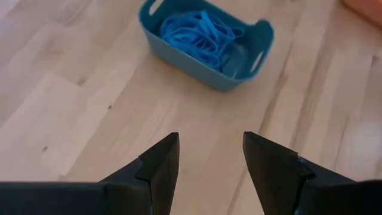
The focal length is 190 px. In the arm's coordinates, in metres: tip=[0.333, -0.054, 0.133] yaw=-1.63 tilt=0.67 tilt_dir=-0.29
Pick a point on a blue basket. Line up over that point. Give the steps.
Blue basket: at (206, 44)
Going straight down, the gripper lands at: (180, 158)
Offset right in the picture ≈ 0.028 m
Offset up in the picture ≈ 0.147 m
Picture right, in the arm's axes = (cos(yaw), sin(yaw)) = (cos(-1.63), sin(-1.63)) = (-0.059, -0.998)
Picture up, in the arm's axes = (-sin(yaw), cos(yaw)) = (0.998, -0.059)
Move = offset right × picture right + offset up × picture up = 0.028 × (-0.059, -0.998) + 0.147 × (0.998, -0.059) = (0.145, -0.037) m
Target = tip + move = (0.333, -0.054) + (0.145, -0.037) = (0.478, -0.091) m
Length of the move = √(0.145² + (-0.037)²) = 0.150 m
Lined up before the move (within 0.02 m)? 0.150 ≥ 0.02, so no
